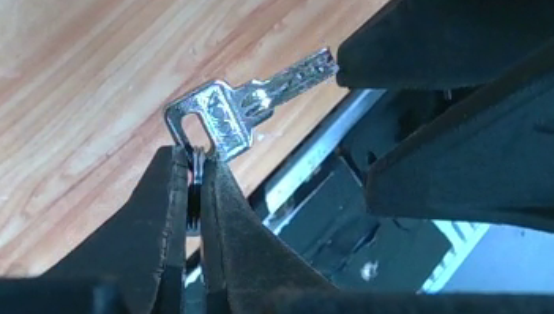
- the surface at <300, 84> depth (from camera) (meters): 0.155
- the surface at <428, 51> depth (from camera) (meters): 0.178
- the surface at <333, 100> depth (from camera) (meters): 0.388
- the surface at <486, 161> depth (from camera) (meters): 0.136
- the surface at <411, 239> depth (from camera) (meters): 0.420
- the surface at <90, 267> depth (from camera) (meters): 0.083
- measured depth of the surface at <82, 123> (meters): 0.315
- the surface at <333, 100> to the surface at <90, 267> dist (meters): 0.313
